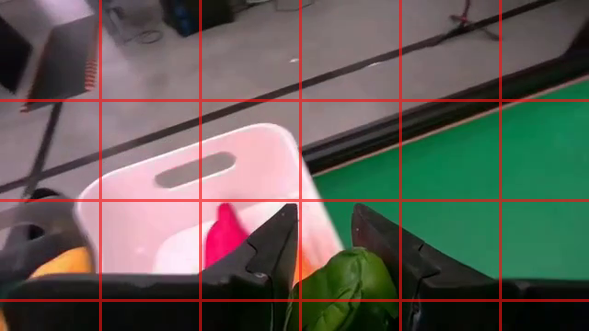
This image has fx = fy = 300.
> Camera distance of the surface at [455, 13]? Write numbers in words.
one hundred ninety-three centimetres
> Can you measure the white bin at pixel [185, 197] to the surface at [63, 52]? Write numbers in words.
three hundred thirty-one centimetres
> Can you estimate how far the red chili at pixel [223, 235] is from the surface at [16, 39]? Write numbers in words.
three hundred thirty-nine centimetres
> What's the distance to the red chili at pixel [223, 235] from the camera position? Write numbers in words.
twenty centimetres
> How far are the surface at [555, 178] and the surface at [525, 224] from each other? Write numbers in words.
five centimetres
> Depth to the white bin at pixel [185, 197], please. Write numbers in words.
twenty-two centimetres
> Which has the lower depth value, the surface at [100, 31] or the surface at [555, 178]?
the surface at [555, 178]
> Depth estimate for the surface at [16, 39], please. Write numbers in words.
two hundred forty-five centimetres
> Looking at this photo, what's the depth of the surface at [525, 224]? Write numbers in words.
twenty-two centimetres
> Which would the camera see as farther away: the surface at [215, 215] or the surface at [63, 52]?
the surface at [63, 52]
